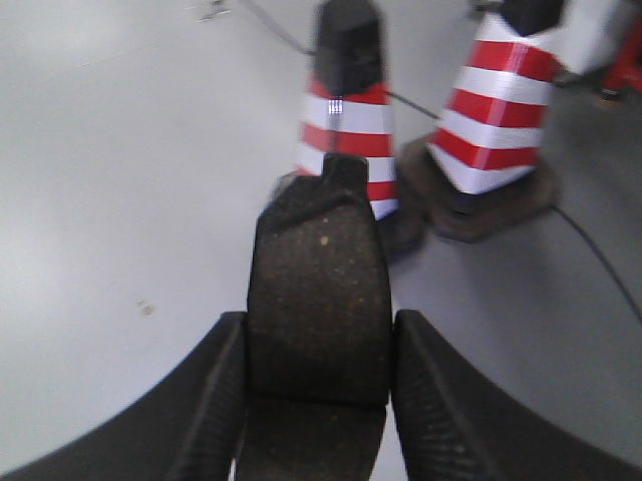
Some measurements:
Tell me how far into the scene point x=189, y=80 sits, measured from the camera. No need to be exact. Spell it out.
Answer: one hundred sixty-seven centimetres
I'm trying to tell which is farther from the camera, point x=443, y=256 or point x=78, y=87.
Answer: point x=78, y=87
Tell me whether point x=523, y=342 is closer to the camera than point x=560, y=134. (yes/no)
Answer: yes
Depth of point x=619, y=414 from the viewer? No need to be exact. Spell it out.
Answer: one hundred five centimetres
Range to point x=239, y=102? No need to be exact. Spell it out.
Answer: one hundred sixty-one centimetres
